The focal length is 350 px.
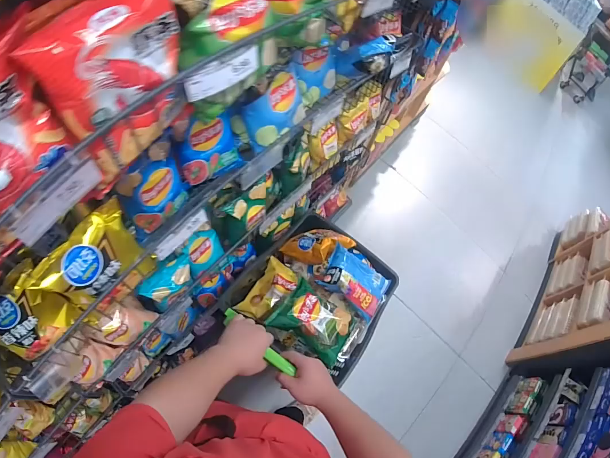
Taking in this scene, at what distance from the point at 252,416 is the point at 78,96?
1.584 feet

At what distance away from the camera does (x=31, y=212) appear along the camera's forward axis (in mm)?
238

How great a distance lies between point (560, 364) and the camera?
1189 mm

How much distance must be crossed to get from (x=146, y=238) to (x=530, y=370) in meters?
1.706

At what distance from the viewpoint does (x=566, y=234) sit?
1792 millimetres

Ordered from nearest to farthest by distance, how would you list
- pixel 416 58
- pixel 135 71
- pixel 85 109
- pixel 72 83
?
pixel 72 83
pixel 85 109
pixel 135 71
pixel 416 58

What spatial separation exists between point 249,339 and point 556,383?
4.613ft

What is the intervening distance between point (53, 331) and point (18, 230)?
27.5 cm

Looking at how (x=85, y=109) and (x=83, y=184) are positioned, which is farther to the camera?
(x=83, y=184)

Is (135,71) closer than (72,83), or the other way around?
(72,83)

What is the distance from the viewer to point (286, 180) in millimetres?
897

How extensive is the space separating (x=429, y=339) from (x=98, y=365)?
141.5 cm

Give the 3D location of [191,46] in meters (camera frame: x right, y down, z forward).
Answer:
(-0.120, -0.210, 0.342)

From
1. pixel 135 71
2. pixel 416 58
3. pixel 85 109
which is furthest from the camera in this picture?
pixel 416 58

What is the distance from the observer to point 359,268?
977mm

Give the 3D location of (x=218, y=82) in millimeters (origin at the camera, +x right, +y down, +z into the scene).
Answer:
(-88, -159, 345)

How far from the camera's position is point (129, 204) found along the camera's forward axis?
0.504m

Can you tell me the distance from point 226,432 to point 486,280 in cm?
174.3

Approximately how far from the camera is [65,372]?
1.519 feet

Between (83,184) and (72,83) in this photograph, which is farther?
(83,184)

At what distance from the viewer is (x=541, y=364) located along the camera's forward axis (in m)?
1.296

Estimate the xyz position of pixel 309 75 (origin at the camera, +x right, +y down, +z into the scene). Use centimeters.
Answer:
(1.5, -32.4, 69.3)

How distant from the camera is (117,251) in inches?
16.54
